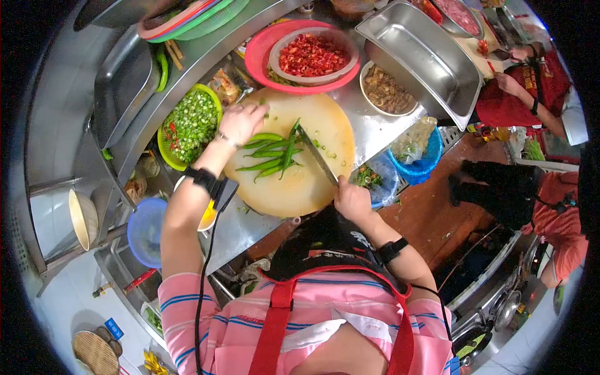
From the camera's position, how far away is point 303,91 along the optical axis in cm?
37.1

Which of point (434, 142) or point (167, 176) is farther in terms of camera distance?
point (434, 142)

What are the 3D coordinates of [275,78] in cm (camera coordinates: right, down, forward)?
(-6.7, -28.8, 42.9)

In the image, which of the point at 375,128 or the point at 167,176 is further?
the point at 167,176

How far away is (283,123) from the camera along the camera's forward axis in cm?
48.4

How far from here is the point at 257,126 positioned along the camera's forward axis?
1.228 ft

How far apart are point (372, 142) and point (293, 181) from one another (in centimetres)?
24.9

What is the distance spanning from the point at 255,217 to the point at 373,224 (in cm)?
34.3

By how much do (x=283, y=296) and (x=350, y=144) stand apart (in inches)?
15.58

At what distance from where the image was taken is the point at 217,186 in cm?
34.3

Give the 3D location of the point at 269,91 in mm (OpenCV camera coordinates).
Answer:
(-87, -266, 463)

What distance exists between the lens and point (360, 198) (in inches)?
16.19

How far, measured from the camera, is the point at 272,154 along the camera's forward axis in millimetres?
495

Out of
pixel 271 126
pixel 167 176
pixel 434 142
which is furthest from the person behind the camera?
pixel 434 142

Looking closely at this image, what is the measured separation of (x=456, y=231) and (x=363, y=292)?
1.548 meters

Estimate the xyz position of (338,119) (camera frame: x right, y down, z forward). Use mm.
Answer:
(95, -184, 468)

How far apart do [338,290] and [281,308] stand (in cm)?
8.3

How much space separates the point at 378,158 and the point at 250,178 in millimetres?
780

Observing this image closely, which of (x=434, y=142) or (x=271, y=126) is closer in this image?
(x=271, y=126)

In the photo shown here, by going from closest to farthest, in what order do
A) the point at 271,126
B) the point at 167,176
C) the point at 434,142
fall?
the point at 271,126
the point at 167,176
the point at 434,142

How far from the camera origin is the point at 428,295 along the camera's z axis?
25.0 cm

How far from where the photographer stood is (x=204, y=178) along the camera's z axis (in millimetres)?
322

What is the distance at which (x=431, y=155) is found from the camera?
90.5 centimetres
